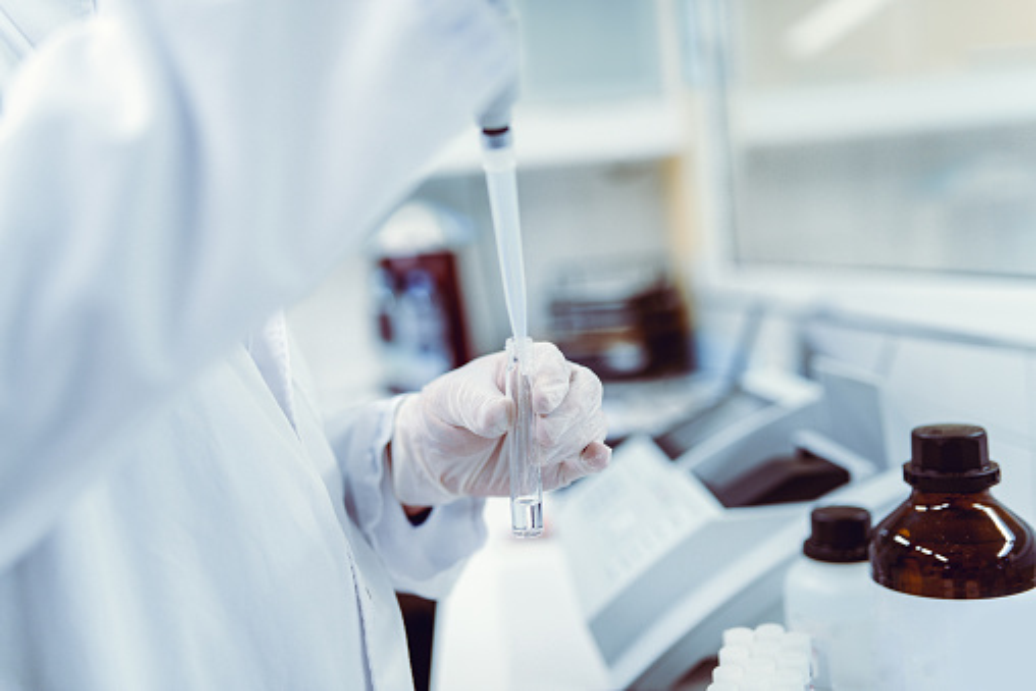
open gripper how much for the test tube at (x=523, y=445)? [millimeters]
13 mm

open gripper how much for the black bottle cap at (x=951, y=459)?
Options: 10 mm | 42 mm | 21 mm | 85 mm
42 mm

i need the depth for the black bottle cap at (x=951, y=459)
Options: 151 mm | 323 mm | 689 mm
689 mm

